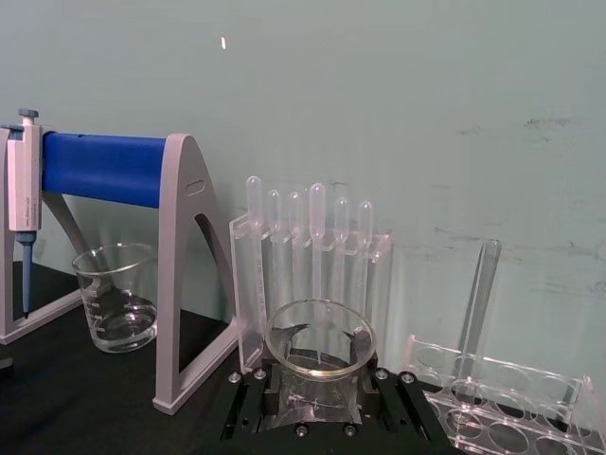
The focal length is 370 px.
Input: Which has the larger depth value, the spot at pixel (x=111, y=74) or the spot at pixel (x=238, y=112)?
Output: The more distant is the spot at pixel (x=111, y=74).
Input: Where along the depth axis is the spot at pixel (x=556, y=91), counting from the camera?
Output: I'd say 27.8 cm.
Input: camera-to-spot at pixel (x=109, y=239) minus camera-to-spot at pixel (x=155, y=70)?
Output: I'd say 15.3 cm.
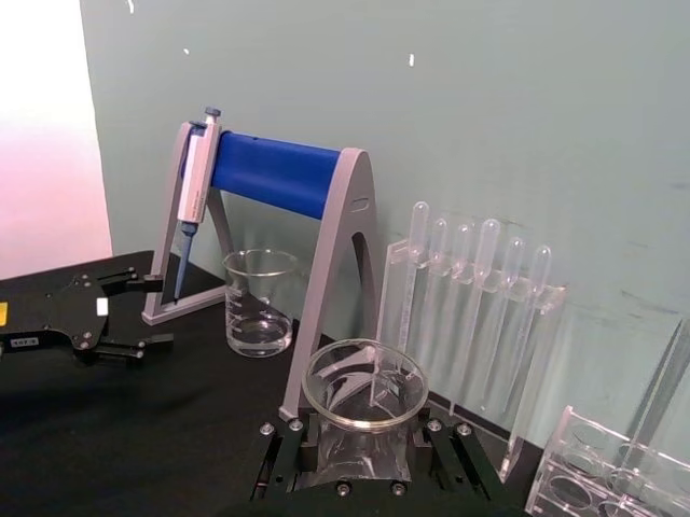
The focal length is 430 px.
Input: Which has the larger depth value, the spot at pixel (x=612, y=26) or the spot at pixel (x=397, y=28)?
Output: The more distant is the spot at pixel (x=397, y=28).
Input: Where along the depth axis is the spot at pixel (x=537, y=306), counting from the camera?
Output: I'd say 33.4 cm.
Input: camera-to-spot at pixel (x=44, y=211) minus camera-to-spot at pixel (x=201, y=481)?
Output: I'd say 59.5 cm.
